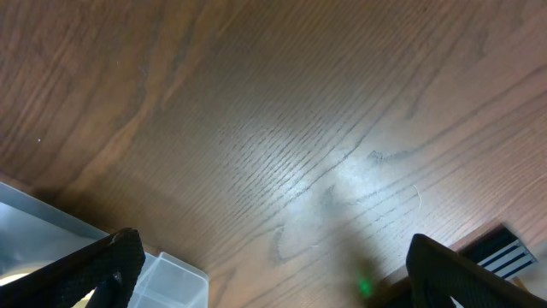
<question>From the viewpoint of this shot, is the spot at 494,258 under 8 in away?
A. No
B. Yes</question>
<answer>A.</answer>
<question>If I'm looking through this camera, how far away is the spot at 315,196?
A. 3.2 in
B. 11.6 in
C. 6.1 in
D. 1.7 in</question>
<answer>B.</answer>
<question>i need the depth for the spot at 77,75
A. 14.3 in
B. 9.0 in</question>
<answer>B.</answer>
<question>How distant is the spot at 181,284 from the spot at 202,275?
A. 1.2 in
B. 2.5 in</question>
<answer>A.</answer>
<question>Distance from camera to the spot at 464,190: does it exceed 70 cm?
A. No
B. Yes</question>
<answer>A.</answer>
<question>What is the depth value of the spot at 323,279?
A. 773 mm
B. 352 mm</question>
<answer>B.</answer>
